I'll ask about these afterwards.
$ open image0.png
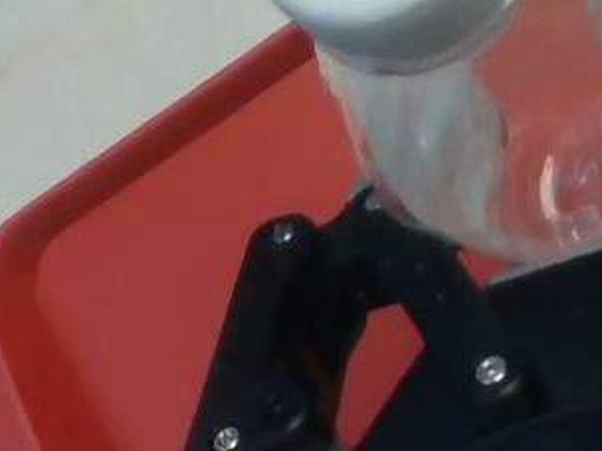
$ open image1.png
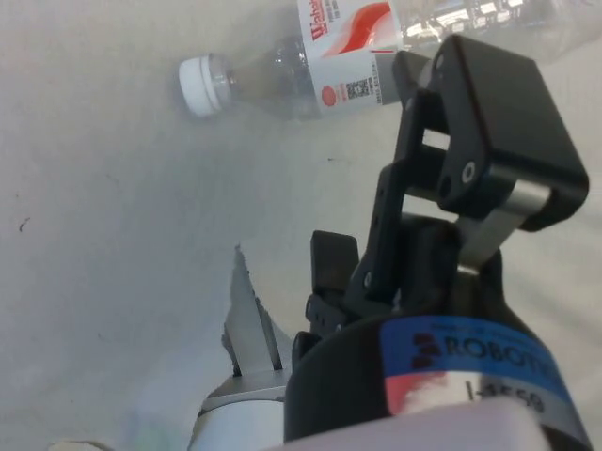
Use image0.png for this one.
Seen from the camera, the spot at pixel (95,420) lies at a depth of 42.9 centimetres.
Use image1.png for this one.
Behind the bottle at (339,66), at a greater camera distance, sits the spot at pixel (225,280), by 17.8 centimetres.
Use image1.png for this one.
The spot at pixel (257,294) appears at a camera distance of 47.0 centimetres.
